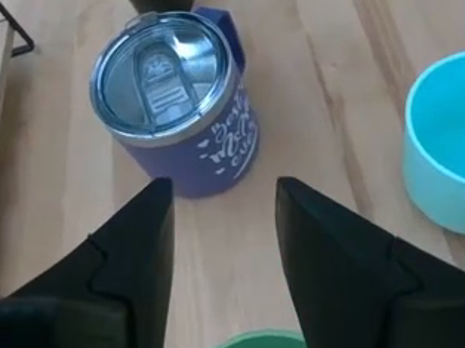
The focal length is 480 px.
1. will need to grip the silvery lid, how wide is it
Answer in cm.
9.8 centimeters.
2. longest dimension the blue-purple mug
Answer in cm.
13.7 centimeters.
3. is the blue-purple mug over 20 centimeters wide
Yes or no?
No.
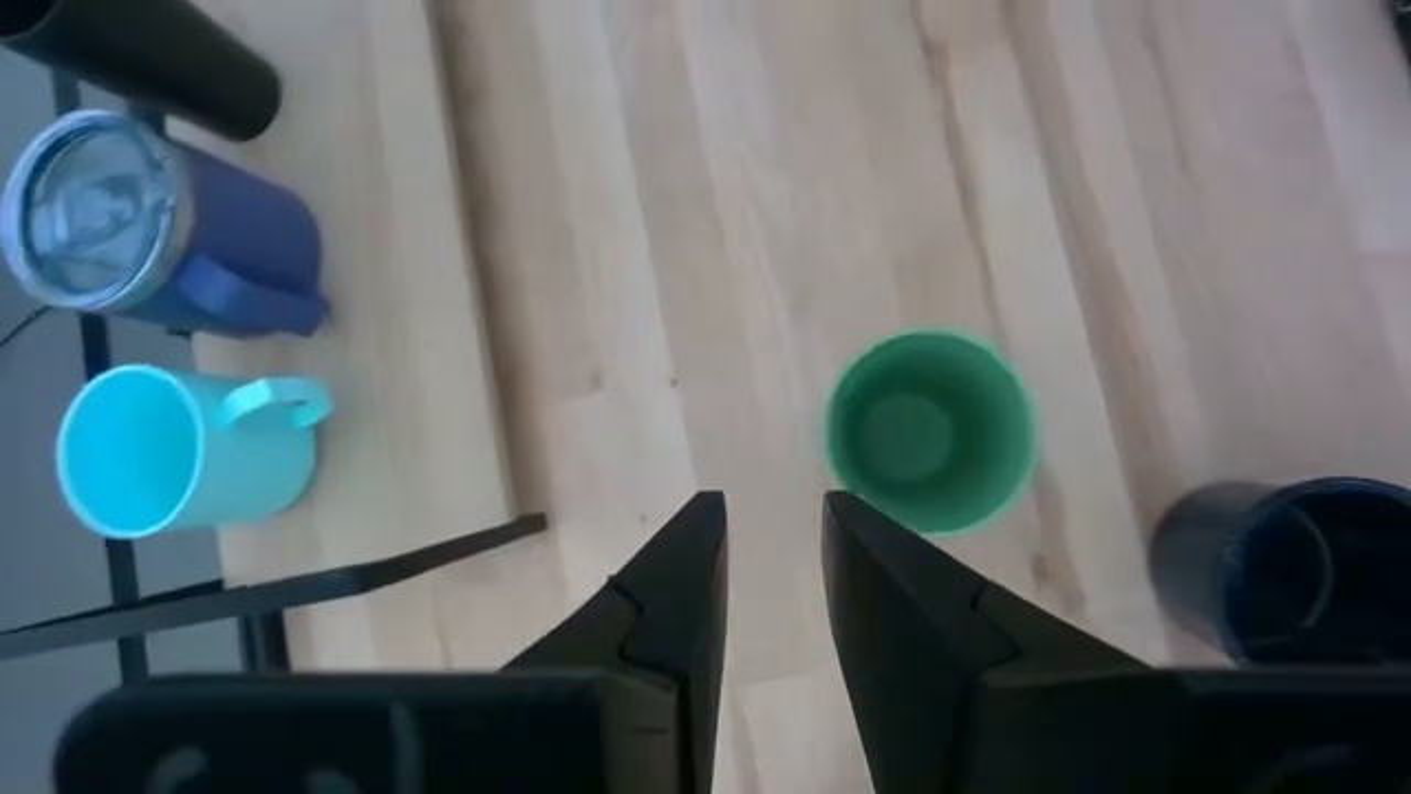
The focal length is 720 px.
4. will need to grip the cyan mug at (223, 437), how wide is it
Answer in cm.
7.6 centimeters.
